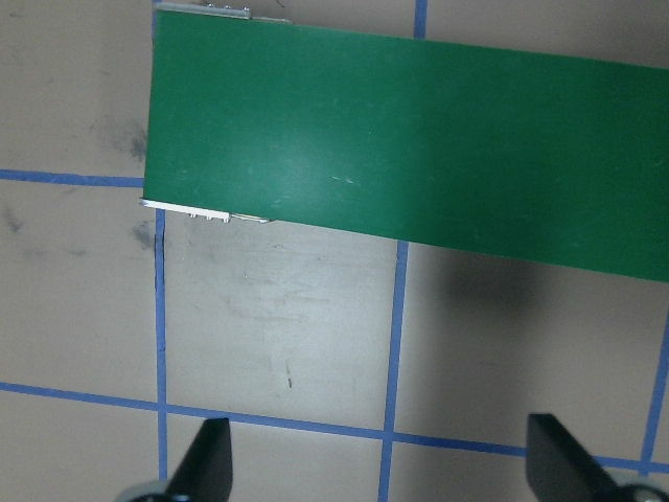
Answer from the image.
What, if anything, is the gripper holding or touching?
Nothing
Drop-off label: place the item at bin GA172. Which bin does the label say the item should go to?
GA172
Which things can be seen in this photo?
Green panel, blue lines, pale surface, black gripper fingers
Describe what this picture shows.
A long green panel with metallic edging at one end is seen above a pale, smudged surface marked with a blue grid, with two dark gripper fingers at the bottom of the view.
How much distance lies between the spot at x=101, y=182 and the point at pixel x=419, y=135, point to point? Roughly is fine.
32 cm.
